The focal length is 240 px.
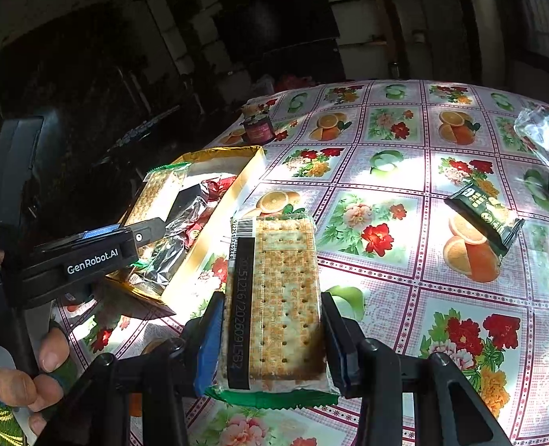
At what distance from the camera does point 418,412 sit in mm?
51

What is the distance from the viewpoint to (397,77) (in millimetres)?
1638

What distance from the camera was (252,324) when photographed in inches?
3.86

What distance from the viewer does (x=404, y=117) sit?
14.13 inches

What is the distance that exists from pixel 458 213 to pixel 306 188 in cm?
19.7

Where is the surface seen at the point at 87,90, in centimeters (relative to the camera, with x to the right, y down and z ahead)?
(-232.8, -170.1, 203.6)

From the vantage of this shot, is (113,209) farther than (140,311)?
Yes

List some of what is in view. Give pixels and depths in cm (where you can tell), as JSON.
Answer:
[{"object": "dark green snack bar", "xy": [481, 212], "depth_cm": 18.9}, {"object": "box", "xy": [246, 180], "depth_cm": 34.5}, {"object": "clear plastic bag", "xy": [536, 124]}]

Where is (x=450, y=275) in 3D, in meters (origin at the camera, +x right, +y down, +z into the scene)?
(0.154, 0.044, 0.169)

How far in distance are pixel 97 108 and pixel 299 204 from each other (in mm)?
3312

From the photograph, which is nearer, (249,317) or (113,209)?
(249,317)

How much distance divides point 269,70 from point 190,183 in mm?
2390

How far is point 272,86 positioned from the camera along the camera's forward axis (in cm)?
214.1

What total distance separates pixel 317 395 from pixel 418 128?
0.408m

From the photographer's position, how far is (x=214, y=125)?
2.022 metres

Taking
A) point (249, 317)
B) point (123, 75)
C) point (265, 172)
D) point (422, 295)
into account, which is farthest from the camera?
point (123, 75)

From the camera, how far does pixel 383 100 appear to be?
0.405 m

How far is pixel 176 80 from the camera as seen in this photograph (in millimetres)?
2627
